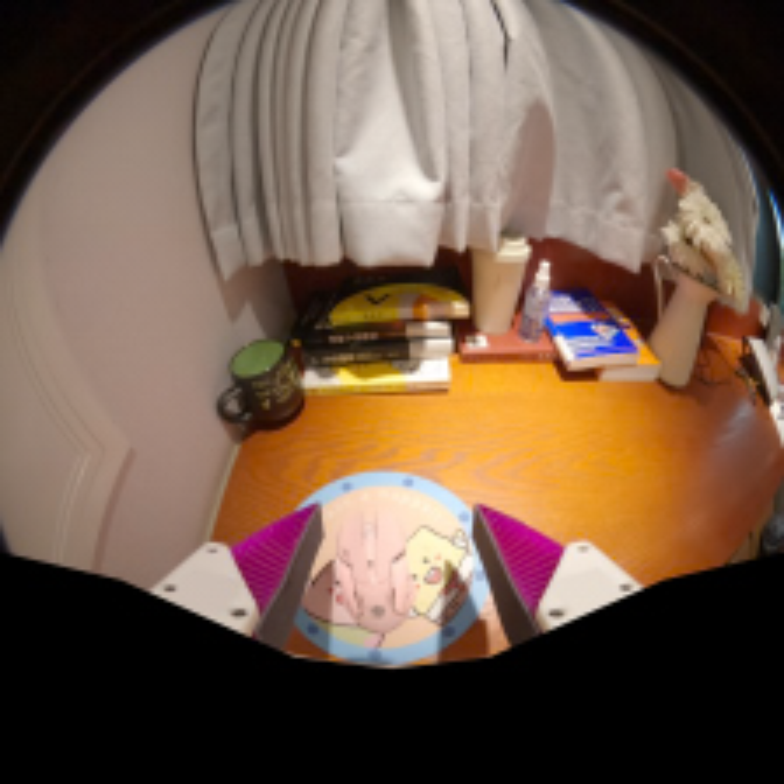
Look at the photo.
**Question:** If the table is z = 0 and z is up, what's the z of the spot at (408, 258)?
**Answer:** It's 19.8 centimeters up.

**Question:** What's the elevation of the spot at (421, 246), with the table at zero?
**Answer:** It's 21.0 centimeters up.

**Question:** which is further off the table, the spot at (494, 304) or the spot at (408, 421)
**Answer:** The spot at (494, 304) is higher.

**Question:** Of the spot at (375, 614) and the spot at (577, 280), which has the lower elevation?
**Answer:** The spot at (375, 614) is lower.

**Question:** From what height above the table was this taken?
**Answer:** The camera is at 30.9 centimeters.

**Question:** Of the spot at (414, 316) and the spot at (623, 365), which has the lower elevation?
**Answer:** It's the spot at (623, 365).

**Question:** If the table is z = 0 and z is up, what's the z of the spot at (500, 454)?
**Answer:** Its height is 0.0 centimeters.

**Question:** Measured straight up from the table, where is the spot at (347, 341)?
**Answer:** Its height is 5.9 centimeters.

